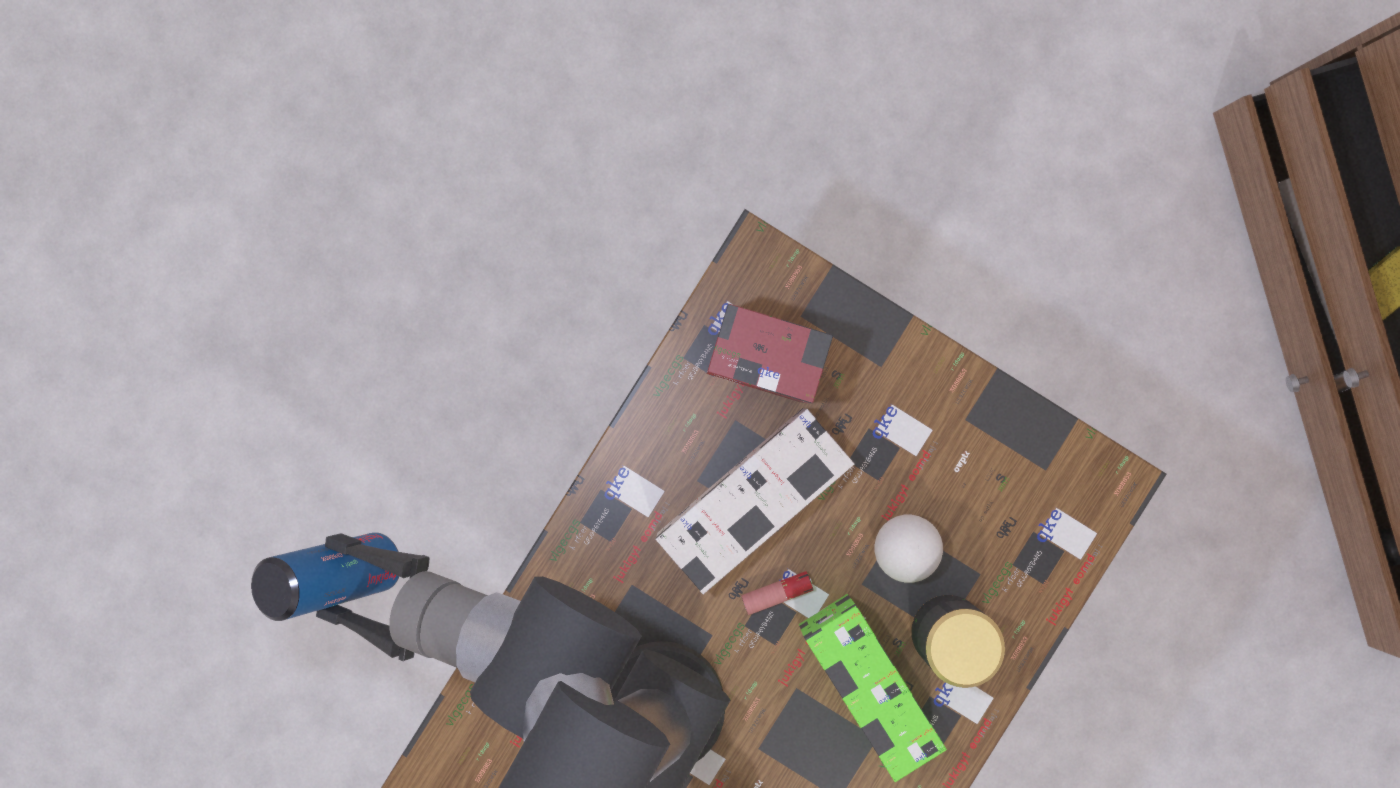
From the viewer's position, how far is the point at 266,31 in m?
2.372

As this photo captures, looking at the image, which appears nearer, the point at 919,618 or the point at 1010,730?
the point at 919,618

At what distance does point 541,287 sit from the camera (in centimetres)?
237.2

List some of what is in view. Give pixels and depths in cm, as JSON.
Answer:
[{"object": "box", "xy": [871, 687], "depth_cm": 146.7}, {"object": "battery", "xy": [777, 592], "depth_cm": 153.5}]

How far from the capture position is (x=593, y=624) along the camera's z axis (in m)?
1.163

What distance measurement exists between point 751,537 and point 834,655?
0.136 metres

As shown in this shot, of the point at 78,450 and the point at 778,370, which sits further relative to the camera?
the point at 78,450

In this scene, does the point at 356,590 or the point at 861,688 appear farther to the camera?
the point at 861,688

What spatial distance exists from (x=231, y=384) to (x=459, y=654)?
4.251 ft

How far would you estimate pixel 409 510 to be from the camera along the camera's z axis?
237.2cm

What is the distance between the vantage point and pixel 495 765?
1.556 metres

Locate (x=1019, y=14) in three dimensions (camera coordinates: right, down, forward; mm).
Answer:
(490, -582, 2372)

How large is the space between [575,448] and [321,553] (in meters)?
1.087

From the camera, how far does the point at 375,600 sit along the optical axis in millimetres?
2372

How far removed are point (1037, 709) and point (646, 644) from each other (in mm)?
1033

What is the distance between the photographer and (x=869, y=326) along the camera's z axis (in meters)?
1.556

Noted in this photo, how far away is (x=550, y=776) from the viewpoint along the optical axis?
1109 mm

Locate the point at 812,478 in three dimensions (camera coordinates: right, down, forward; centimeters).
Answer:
(10.8, 8.1, 148.4)
